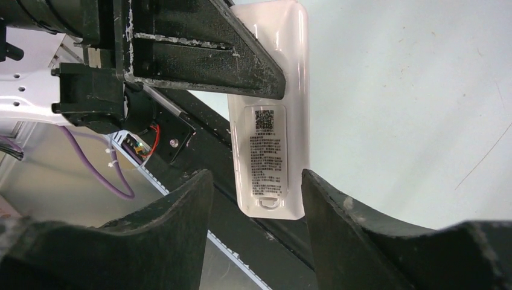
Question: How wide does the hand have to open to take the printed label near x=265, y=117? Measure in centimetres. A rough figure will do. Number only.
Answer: 2

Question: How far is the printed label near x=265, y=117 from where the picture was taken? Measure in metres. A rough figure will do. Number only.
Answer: 0.15

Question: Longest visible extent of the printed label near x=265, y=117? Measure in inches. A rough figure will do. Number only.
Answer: 2

